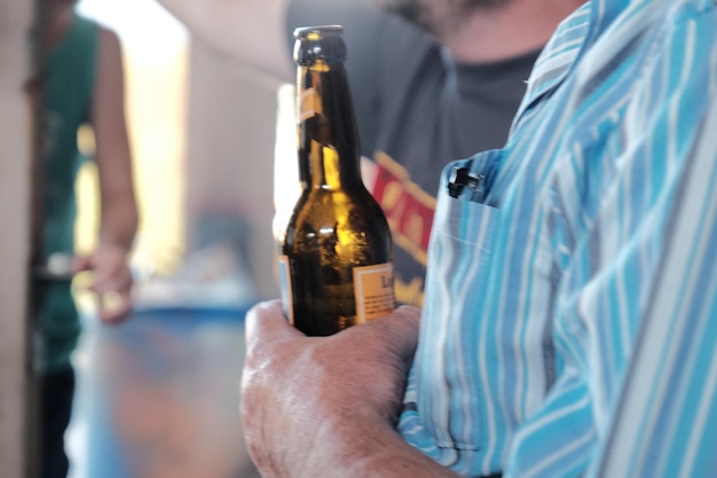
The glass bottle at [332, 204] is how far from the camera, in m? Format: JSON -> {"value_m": 0.680}
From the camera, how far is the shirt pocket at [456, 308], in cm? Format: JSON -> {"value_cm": 53.0}
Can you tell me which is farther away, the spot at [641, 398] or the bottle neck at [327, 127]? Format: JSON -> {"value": "bottle neck at [327, 127]"}
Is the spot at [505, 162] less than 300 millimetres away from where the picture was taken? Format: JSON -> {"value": false}
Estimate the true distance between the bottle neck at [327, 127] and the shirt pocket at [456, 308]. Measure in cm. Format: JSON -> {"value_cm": 17.5}
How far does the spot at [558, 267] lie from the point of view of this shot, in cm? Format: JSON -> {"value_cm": 49.8}
